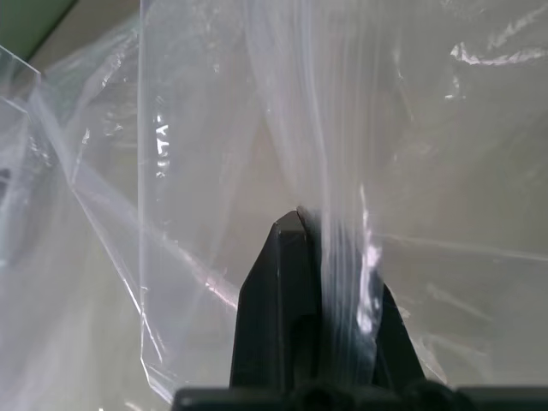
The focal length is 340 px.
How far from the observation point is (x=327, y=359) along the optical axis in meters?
0.07

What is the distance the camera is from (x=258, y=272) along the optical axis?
0.237 ft

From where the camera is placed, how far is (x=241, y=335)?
0.06 m

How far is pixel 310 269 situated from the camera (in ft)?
0.21

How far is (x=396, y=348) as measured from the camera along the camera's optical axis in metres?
0.06

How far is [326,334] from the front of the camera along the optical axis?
6.5 cm

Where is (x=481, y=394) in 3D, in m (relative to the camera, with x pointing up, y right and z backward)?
(-0.025, 0.028, -0.044)

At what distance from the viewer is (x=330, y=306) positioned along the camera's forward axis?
0.213ft

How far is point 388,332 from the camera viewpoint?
6.2 cm

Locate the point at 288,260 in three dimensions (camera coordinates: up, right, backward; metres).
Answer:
(-0.011, 0.003, -0.068)

